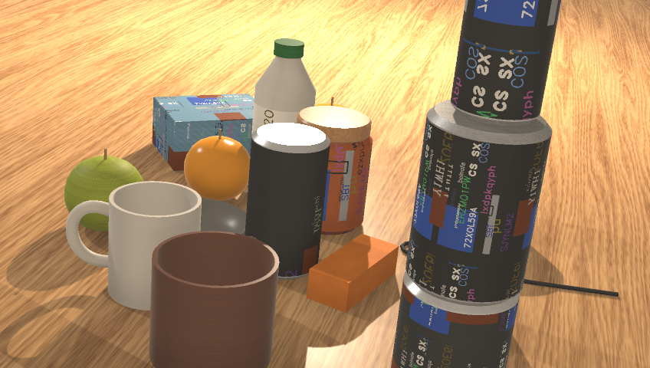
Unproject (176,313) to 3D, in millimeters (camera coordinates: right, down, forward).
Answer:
(-100, 88, 651)

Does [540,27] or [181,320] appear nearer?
[540,27]

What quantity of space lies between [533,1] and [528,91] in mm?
51

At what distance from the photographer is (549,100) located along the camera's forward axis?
1.436 metres

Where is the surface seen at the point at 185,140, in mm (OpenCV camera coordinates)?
(-148, -46, 1023)

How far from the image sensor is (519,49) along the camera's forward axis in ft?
1.745

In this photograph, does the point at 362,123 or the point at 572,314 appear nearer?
the point at 572,314

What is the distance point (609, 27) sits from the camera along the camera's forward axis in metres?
2.003

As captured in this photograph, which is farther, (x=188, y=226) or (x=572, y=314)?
(x=572, y=314)

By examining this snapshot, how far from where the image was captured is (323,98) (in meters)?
1.334

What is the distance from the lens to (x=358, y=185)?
906mm

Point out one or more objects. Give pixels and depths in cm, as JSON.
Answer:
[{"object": "can", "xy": [475, 206], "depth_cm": 55.2}, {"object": "block", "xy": [352, 272], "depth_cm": 79.0}]

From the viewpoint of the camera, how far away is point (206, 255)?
723mm

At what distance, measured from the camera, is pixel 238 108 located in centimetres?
107.5

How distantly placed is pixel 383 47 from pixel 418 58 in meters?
0.076

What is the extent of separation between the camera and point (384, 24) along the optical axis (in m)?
1.816

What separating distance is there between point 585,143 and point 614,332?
0.504 metres

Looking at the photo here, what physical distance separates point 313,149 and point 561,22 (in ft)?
4.426
